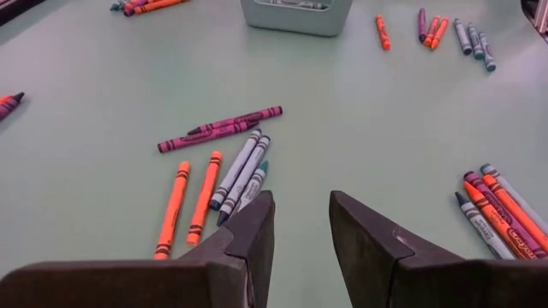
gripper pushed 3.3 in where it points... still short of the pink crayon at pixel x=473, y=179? yep
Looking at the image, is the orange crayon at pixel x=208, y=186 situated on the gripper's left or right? left
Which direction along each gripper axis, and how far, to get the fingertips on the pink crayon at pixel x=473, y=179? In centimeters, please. 15.3 right; 4.0 down; 11.3 forward
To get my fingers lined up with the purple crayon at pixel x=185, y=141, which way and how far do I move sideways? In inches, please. 3.7 left
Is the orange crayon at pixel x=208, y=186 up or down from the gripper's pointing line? down
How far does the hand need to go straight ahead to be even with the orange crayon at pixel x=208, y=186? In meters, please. 0.103
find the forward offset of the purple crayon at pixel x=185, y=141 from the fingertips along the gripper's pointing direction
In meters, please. 0.146
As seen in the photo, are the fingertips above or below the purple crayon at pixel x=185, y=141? below
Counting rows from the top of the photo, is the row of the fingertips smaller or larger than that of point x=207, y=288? smaller
